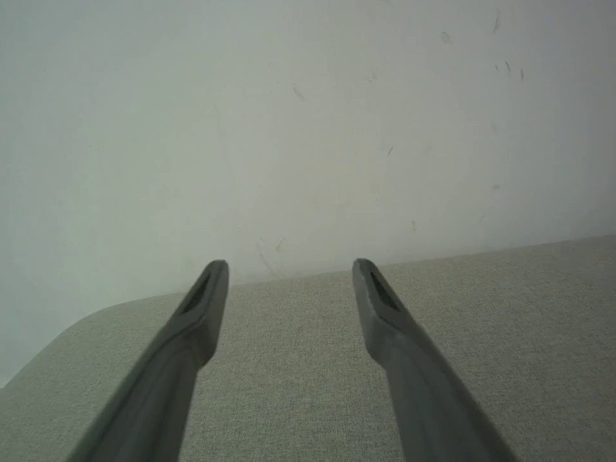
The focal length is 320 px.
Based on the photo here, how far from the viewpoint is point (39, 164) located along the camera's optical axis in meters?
0.50

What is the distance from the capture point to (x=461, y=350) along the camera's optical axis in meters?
0.25

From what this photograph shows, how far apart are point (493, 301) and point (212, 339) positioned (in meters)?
0.29

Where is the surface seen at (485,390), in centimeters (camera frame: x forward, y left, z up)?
(21.3, -11.9, -10.8)

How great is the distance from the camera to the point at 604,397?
0.19 meters

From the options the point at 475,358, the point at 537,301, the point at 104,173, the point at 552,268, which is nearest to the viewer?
the point at 475,358

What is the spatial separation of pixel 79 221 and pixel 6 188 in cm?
13.6

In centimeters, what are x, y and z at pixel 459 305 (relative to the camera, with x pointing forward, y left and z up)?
(30.1, -14.3, -7.1)

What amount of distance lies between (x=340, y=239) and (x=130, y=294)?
432 millimetres

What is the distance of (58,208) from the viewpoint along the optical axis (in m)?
0.54

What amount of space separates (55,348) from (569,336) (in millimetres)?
561

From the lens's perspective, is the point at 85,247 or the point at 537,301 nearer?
the point at 537,301

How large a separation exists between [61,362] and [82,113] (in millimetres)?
356

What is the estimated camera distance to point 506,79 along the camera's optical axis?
1.356ft

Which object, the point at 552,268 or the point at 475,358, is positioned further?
the point at 552,268

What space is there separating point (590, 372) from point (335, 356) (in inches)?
7.02

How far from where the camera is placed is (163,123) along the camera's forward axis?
0.47 m

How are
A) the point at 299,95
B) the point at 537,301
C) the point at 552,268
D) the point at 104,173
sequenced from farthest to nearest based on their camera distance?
1. the point at 104,173
2. the point at 299,95
3. the point at 552,268
4. the point at 537,301

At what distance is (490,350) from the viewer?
0.24 m

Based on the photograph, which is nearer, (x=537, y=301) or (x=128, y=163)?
(x=537, y=301)

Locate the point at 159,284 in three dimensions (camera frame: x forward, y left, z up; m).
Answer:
(0.609, 0.288, -0.105)

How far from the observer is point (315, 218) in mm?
528

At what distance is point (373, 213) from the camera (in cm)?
51.6
